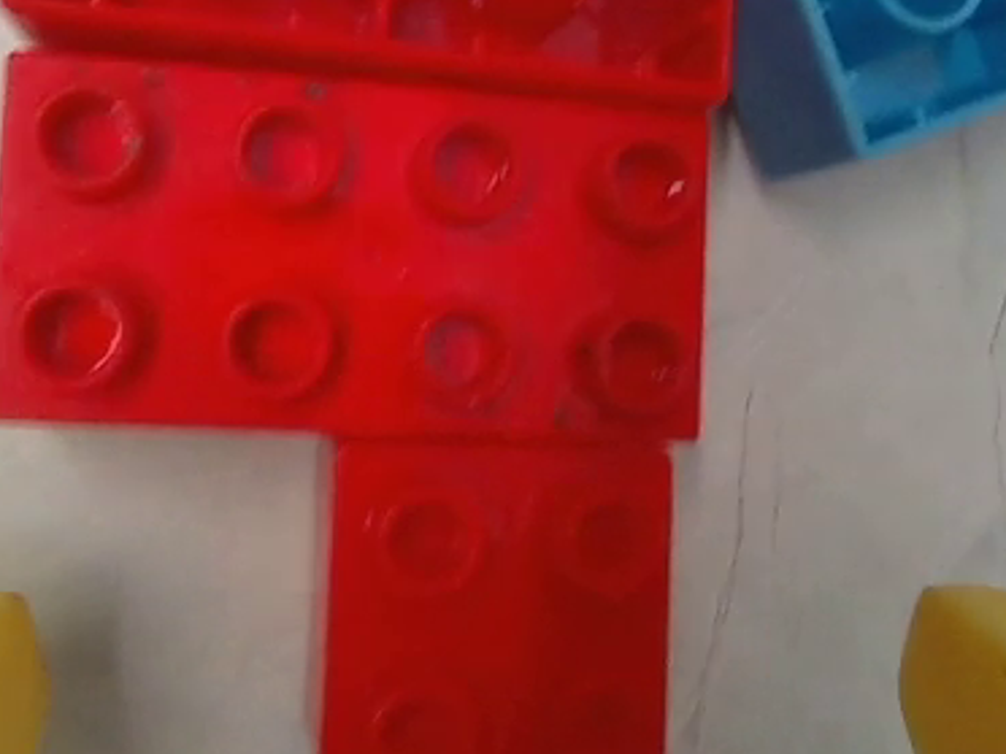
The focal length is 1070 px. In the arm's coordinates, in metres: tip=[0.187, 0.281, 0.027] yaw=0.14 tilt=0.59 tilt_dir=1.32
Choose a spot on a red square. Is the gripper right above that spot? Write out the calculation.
Red square: pixel (496, 622)
Going straight down, the gripper lands at: (472, 650)
Gap right in the picture ≈ 0.002 m
Gap up in the picture ≈ 0.002 m
Picture right, in the arm's axes = (cos(yaw), sin(yaw)) = (cos(0.14), sin(0.14)) = (0.990, 0.140)
Picture up, in the arm's axes = (-sin(yaw), cos(yaw)) = (-0.140, 0.990)
Move = gap right × picture right + gap up × picture up = 0.002 × (0.990, 0.140) + 0.002 × (-0.140, 0.990) = (0.002, 0.002) m
New position = tip + move = (0.187, 0.281) + (0.002, 0.002) = (0.189, 0.283) m
Distance to move = √(0.002² + 0.002²) = 0.003 m
Lined up (within 0.02 m)? 0.003 < 0.02, so yes
